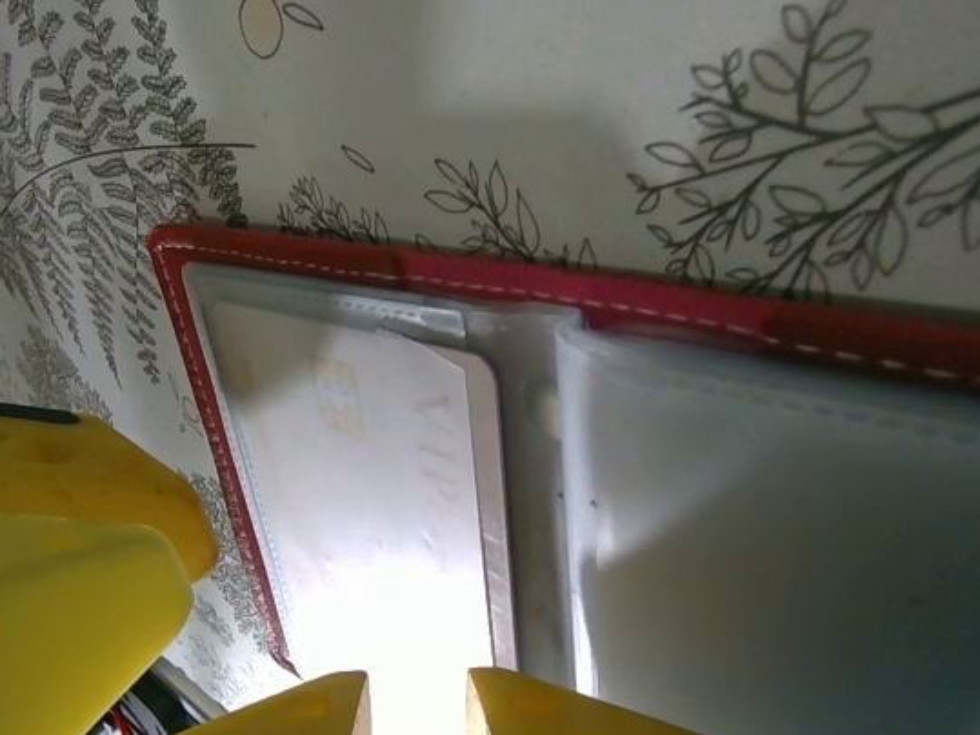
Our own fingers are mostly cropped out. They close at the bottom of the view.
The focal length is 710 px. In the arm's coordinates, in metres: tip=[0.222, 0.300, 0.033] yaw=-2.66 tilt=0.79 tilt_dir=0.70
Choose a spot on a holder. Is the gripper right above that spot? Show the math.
Holder: pixel (370, 270)
Where the gripper would land: (503, 626)
Error right in the image: about -0.025 m
Error up in the image: about 0.048 m
Image right, in the arm's axes = (cos(yaw), sin(yaw)) = (cos(-2.66), sin(-2.66)) = (-0.886, -0.463)
Image up, in the arm's axes = (-sin(yaw), cos(yaw)) = (0.463, -0.886)
Move = error right * image right + error up * image up = -0.025 * (-0.886, -0.463) + 0.048 * (0.463, -0.886) = (0.044, -0.031) m
New position = tip + move = (0.222, 0.300) + (0.044, -0.031) = (0.266, 0.269) m
Distance to move = sqrt(0.044^2 + (-0.031)^2) = 0.054 m
Lined up (within 0.02 m)? 0.054 >= 0.02, so no
